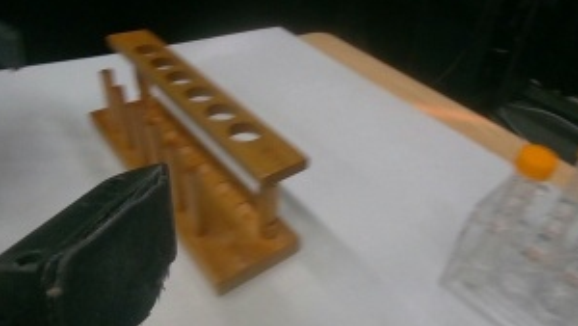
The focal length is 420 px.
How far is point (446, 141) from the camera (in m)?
0.460
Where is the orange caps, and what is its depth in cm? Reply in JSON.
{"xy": [536, 161], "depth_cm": 22.6}
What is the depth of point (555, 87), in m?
2.116
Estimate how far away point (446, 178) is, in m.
0.406
